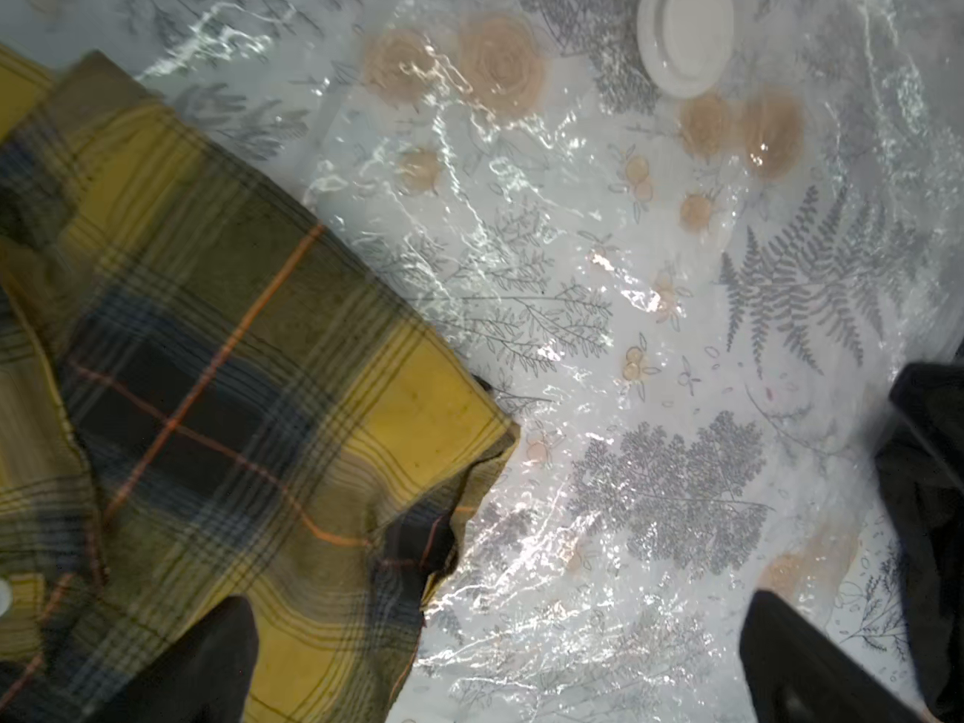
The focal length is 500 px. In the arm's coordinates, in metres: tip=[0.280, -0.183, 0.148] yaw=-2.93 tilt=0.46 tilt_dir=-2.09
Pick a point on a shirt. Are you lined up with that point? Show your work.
Shirt: pixel (95, 363)
Spot straight below the gripper: (413, 457)
Gap right in the image: about -0.095 m
Gap up in the image: about 0.035 m
Image right, in the arm's axes = (cos(yaw), sin(yaw)) = (cos(-2.93), sin(-2.93)) = (-0.978, -0.210)
Image up, in the arm's axes = (-sin(yaw), cos(yaw)) = (0.210, -0.978)
Move = gap right * image right + gap up * image up = -0.095 * (-0.978, -0.210) + 0.035 * (0.210, -0.978) = (0.100, -0.014) m
New position = tip + move = (0.280, -0.183) + (0.100, -0.014) = (0.380, -0.197) m
Distance to move = sqrt(0.100^2 + (-0.014)^2) = 0.101 m
Lined up (within 0.02 m)? 0.101 >= 0.02, so no
